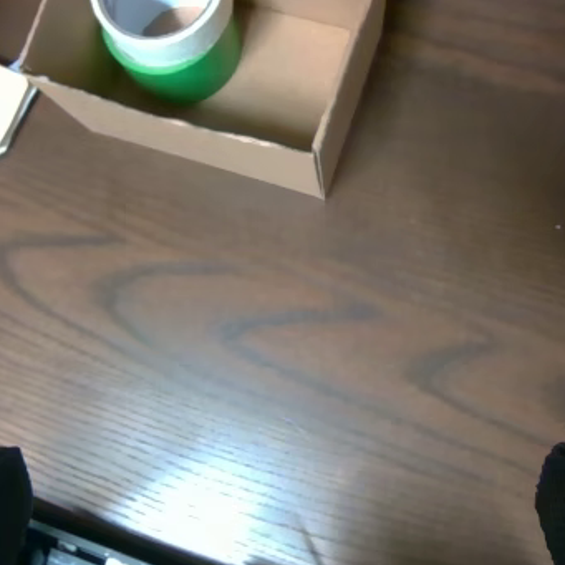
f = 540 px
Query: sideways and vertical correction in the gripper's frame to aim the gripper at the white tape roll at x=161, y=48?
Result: The in-plane displacement from the gripper axis to the white tape roll at x=161, y=48 amounts to 7.0 cm left and 6.9 cm up.
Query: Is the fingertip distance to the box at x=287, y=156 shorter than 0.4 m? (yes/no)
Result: yes
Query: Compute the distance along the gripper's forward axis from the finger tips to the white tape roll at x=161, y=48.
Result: The white tape roll at x=161, y=48: 26.4 cm.
